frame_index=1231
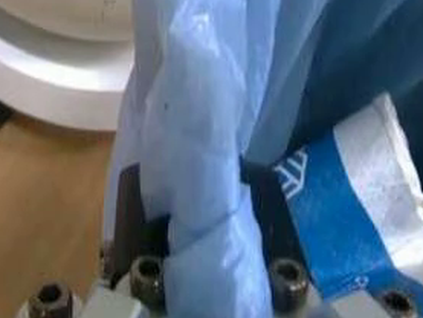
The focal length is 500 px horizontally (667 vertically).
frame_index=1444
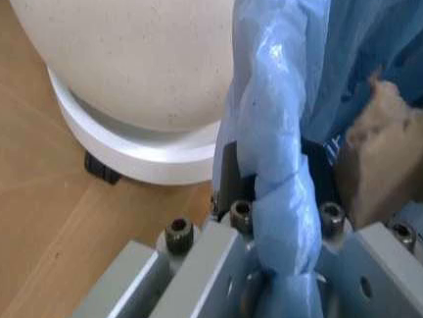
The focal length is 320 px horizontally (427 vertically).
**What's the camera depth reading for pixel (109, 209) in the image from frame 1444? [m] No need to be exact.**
About 0.49 meters

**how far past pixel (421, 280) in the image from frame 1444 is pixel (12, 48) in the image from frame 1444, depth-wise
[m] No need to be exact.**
About 0.54 meters

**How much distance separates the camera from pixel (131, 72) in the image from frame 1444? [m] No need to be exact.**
About 0.30 meters

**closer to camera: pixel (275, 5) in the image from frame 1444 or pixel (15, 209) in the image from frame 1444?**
Pixel (275, 5) in the image from frame 1444

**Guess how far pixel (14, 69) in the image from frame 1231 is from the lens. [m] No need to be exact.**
About 0.38 meters

